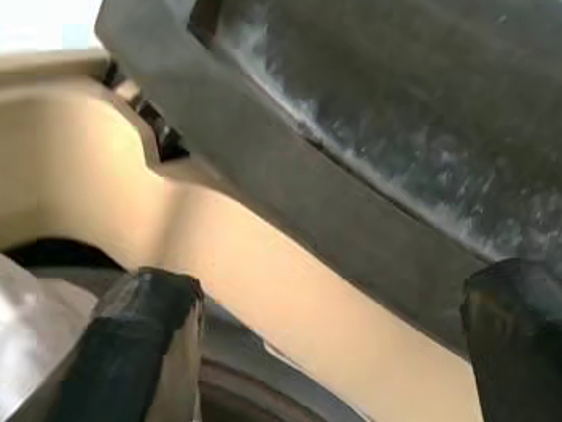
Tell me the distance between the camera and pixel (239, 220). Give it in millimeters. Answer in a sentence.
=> It's roughly 337mm from the lens.
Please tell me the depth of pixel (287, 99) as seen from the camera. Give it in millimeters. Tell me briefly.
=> Depth: 315mm.
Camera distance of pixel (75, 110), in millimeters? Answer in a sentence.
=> It's 338mm away.
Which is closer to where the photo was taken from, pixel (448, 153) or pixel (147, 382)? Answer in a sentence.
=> I'd say pixel (147, 382).
